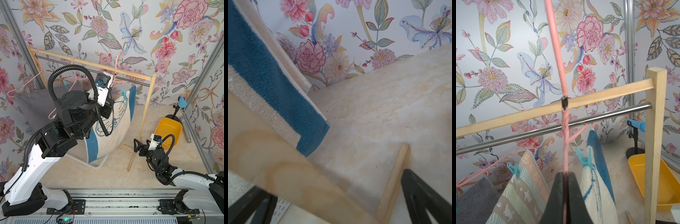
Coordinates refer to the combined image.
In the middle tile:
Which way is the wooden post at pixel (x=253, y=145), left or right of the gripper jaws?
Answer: Left.
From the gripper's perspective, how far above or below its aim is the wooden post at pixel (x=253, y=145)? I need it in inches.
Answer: 1.8 inches up.
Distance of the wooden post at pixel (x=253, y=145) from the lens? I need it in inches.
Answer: 2.4 inches.
